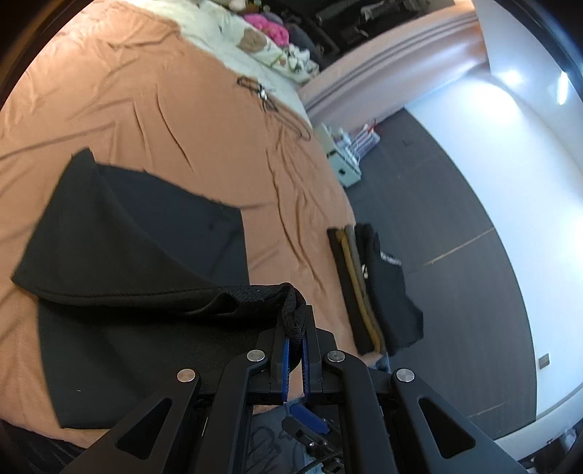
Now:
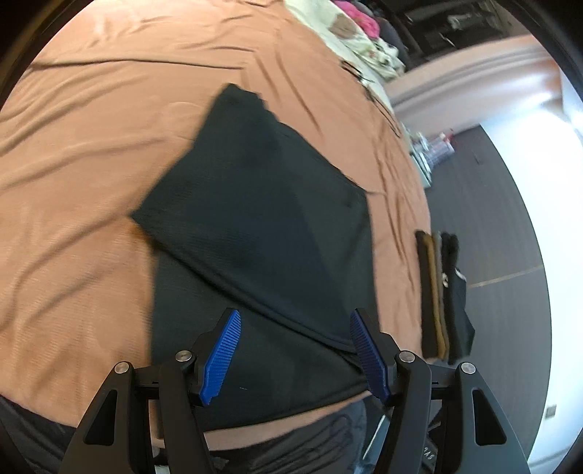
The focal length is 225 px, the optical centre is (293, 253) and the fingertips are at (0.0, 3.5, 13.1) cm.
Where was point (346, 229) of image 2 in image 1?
[209, 251]
